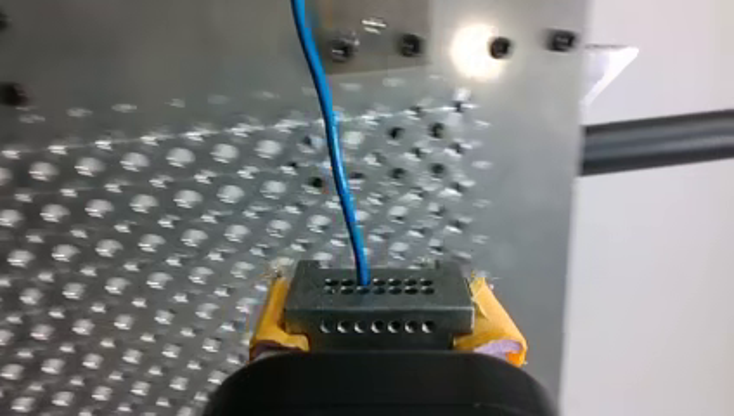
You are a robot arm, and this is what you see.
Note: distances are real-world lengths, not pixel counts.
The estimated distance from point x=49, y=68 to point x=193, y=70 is 5.9 cm.
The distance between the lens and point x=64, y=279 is 25.3 cm.
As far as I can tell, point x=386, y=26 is 22.8 cm from the camera.
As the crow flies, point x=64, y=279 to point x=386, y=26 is 19.3 cm.
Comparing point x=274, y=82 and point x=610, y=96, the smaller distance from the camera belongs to point x=274, y=82.
